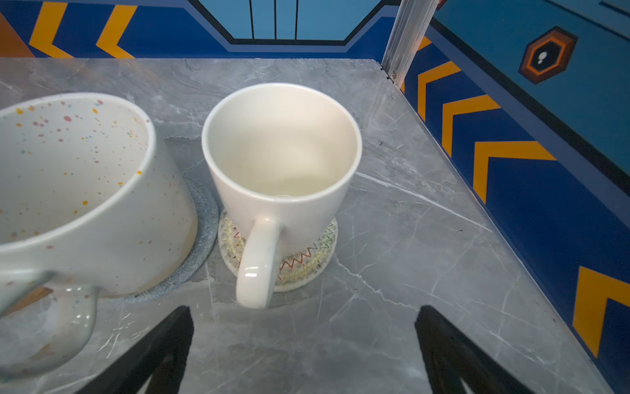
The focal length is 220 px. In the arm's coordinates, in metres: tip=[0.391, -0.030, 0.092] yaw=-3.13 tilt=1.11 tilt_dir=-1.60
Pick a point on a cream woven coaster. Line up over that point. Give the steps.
Cream woven coaster: pixel (307, 263)
Where the gripper would land: (295, 337)
Error right in the image ~ 0.008 m
Error up in the image ~ 0.050 m
Image right, in the arm's axes = (cos(yaw), sin(yaw)) = (cos(-3.13), sin(-3.13)) = (-1.000, -0.012)
Image up, in the arm's axes = (-sin(yaw), cos(yaw)) = (0.012, -1.000)
Move = error right * image right + error up * image up = 0.008 * (-1.000, -0.012) + 0.050 * (0.012, -1.000) = (-0.007, -0.050) m
New position = tip + move = (0.391, -0.030) + (-0.007, -0.050) = (0.384, -0.080) m
Distance to move = sqrt((-0.007)**2 + (-0.050)**2) = 0.050 m
Lined up before the move (within 0.02 m)? 0.050 >= 0.02, so no
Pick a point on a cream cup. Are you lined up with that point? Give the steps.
Cream cup: pixel (283, 163)
Where the gripper would land: (295, 337)
Error right in the image ~ -0.016 m
Error up in the image ~ 0.104 m
Image right, in the arm's axes = (cos(yaw), sin(yaw)) = (cos(-3.13), sin(-3.13)) = (-1.000, -0.012)
Image up, in the arm's axes = (-sin(yaw), cos(yaw)) = (0.012, -1.000)
Move = error right * image right + error up * image up = -0.016 * (-1.000, -0.012) + 0.104 * (0.012, -1.000) = (0.017, -0.104) m
New position = tip + move = (0.391, -0.030) + (0.017, -0.104) = (0.408, -0.134) m
Distance to move = sqrt(0.017**2 + (-0.104)**2) = 0.105 m
Lined up (within 0.02 m)? 0.105 >= 0.02, so no
